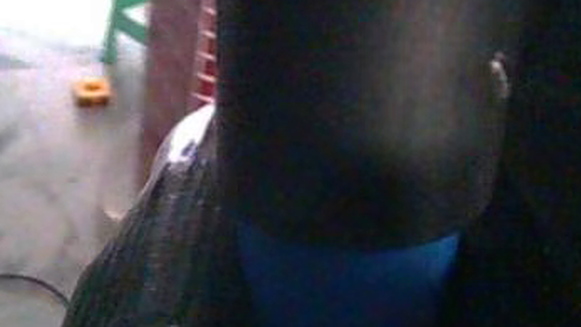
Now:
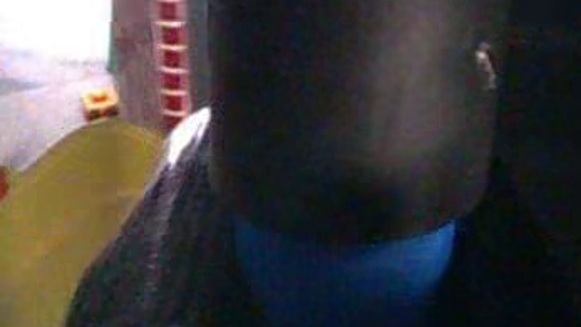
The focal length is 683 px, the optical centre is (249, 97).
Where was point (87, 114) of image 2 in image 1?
[79, 101]
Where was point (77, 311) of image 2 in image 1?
on the gripper
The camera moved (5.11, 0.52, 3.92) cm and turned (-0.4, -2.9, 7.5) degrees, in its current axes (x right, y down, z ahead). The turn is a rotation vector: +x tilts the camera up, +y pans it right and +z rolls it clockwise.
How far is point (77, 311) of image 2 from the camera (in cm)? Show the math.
In image 1: it moves with the camera, so can't triangulate
Estimated depth ~ 6.4 cm
